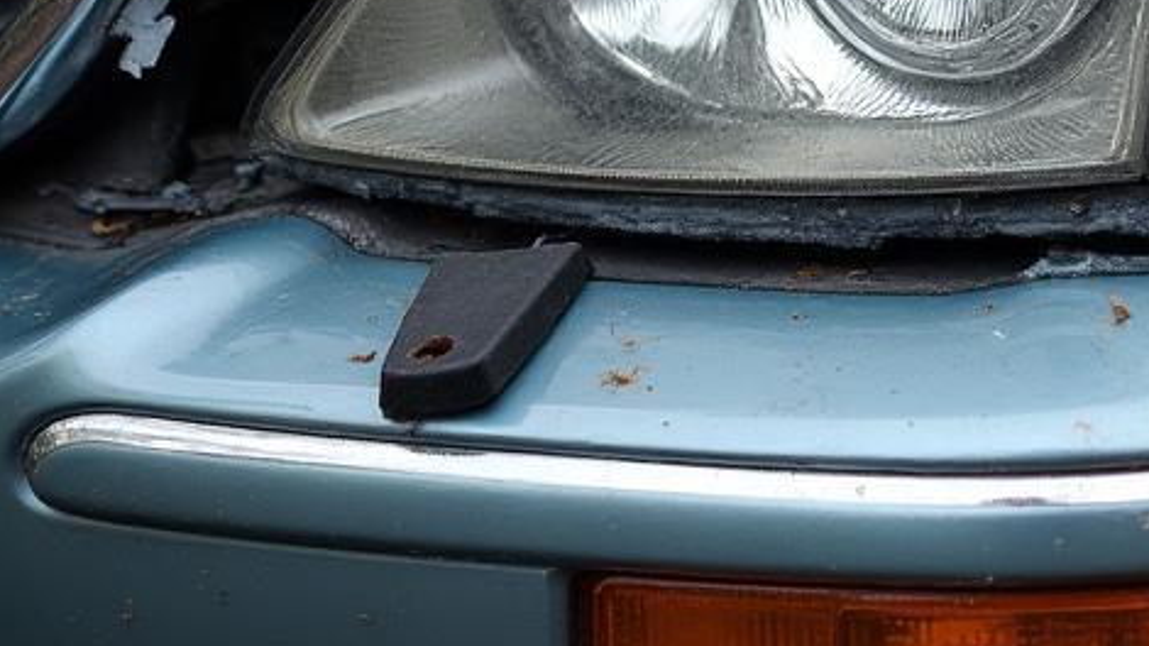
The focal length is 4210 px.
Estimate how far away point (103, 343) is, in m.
1.46
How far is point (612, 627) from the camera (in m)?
1.41
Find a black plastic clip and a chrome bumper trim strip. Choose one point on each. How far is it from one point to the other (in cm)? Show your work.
Black plastic clip: pixel (475, 329), depth ≈ 142.3 cm
Chrome bumper trim strip: pixel (900, 490), depth ≈ 138.5 cm
Difference across the image ≈ 15.3 cm
Depth difference = 142.3 - 138.5 = 3.8 cm
Straight-line distance = √(difference across the image² + depth difference²) = √(15.3² + 3.8²) = 15.8 cm
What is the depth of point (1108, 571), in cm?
138.2
